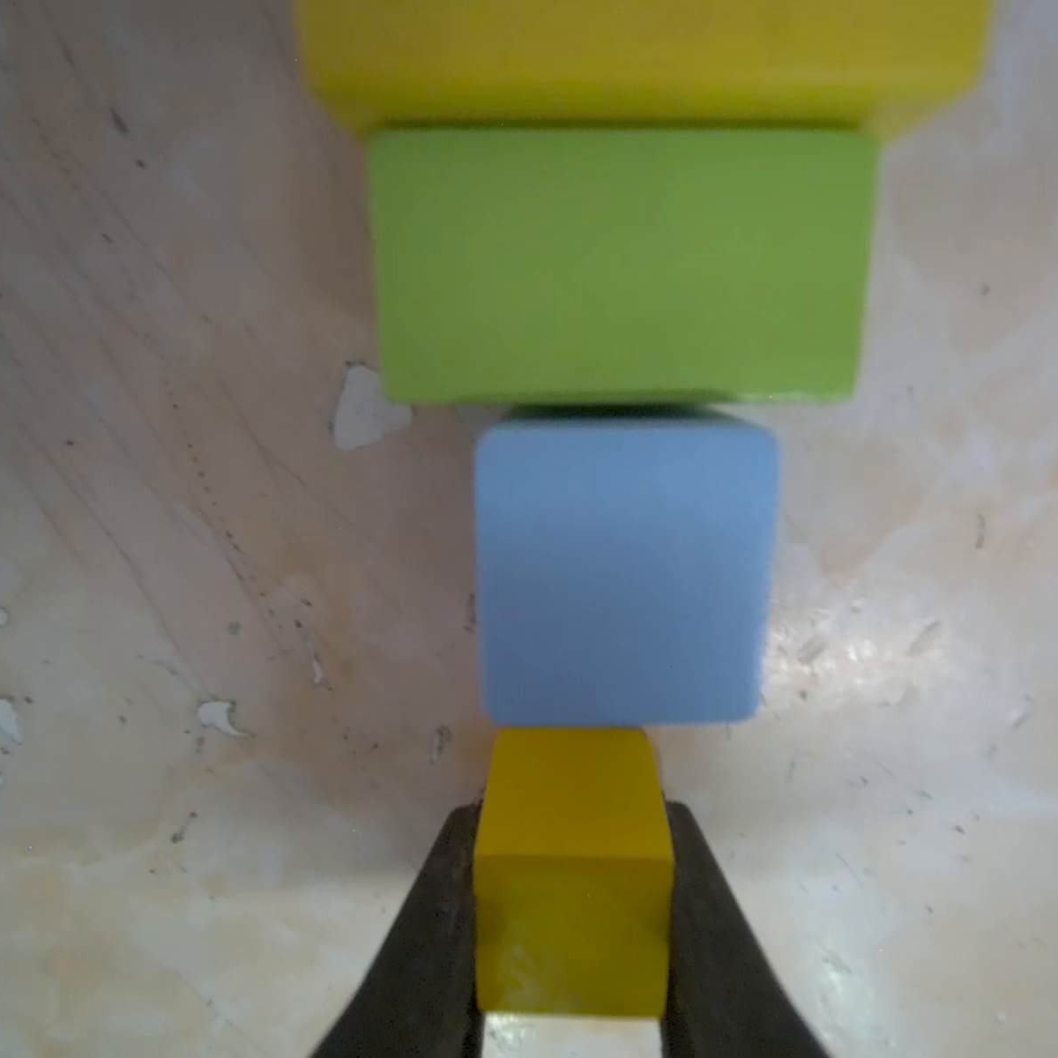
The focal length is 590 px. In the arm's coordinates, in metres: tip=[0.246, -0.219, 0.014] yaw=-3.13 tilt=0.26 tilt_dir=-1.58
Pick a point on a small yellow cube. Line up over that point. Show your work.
Small yellow cube: at (571, 853)
Spot straight below the gripper: (560, 841)
Offset right in the picture ≈ 0.001 m
Offset up in the picture ≈ 0.017 m (measured in the arm's xy plane; from this camera angle, the point appears below the landing spot)
Picture right, in the arm's axes = (cos(yaw), sin(yaw)) = (cos(-3.13), sin(-3.13)) = (-1.000, -0.012)
Picture up, in the arm's axes = (-sin(yaw), cos(yaw)) = (0.012, -1.000)
Move = offset right × picture right + offset up × picture up = 0.001 × (-1.000, -0.012) + 0.017 × (0.012, -1.000) = (-0.001, -0.017) m
New position = tip + move = (0.246, -0.219) + (-0.001, -0.017) = (0.245, -0.236) m
Length of the move = √((-0.001)² + (-0.017)²) = 0.017 m
Already lined up (within 0.02 m)? 0.017 < 0.02, so yes
